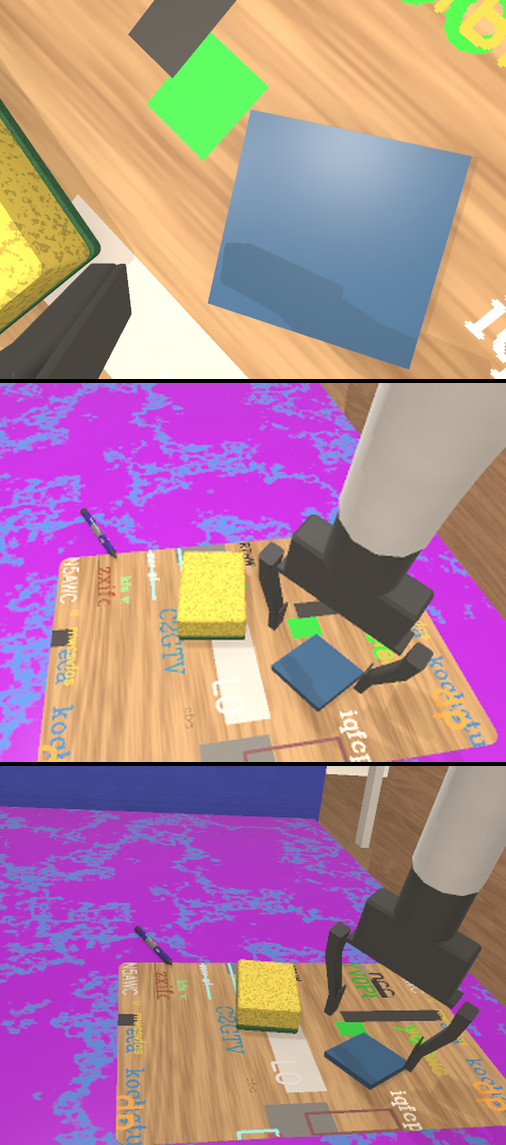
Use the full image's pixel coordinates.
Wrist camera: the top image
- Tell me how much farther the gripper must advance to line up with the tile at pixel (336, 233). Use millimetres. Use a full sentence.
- Ignoring sideways offset, the tile at pixel (336, 233) is ahead of the fingertips along the tool axis by 30 mm.
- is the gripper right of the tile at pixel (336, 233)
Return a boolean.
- false
